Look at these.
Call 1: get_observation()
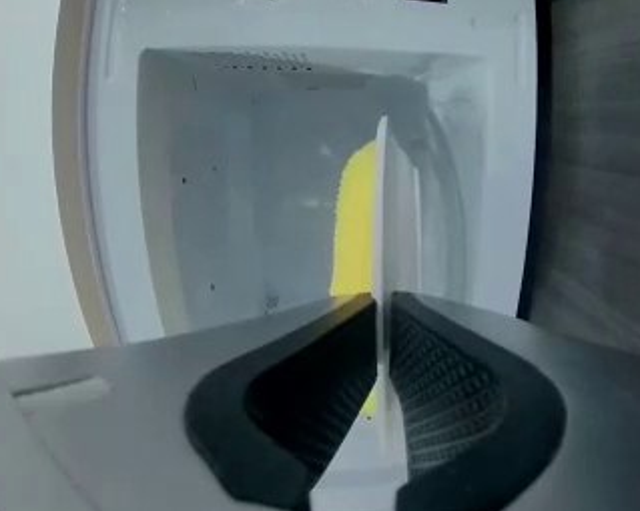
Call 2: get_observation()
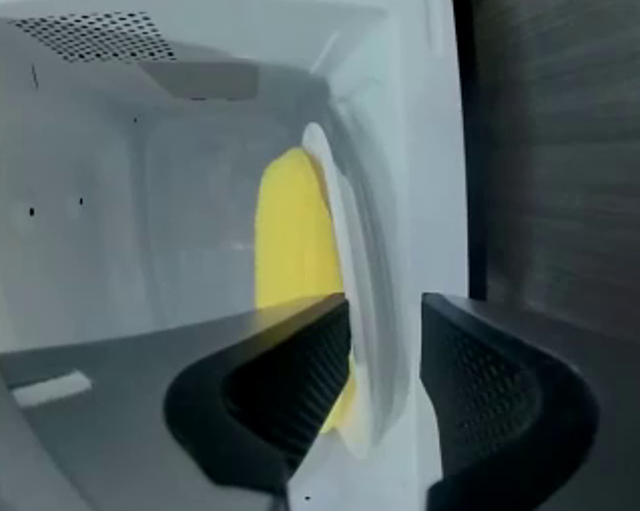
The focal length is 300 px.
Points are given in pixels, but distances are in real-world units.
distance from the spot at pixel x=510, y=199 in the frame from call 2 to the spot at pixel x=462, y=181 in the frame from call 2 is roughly 23 millimeters
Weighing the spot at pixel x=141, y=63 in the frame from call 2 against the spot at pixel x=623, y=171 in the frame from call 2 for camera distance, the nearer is the spot at pixel x=623, y=171 in the frame from call 2.
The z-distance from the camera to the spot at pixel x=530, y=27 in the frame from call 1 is 99 millimeters.
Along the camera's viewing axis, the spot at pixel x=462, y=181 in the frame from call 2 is 107 millimeters out.
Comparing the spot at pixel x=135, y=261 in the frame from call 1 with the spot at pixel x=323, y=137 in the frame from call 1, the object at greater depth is the spot at pixel x=323, y=137 in the frame from call 1.
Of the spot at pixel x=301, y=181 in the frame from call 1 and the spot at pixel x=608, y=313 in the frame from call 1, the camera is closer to the spot at pixel x=608, y=313 in the frame from call 1.
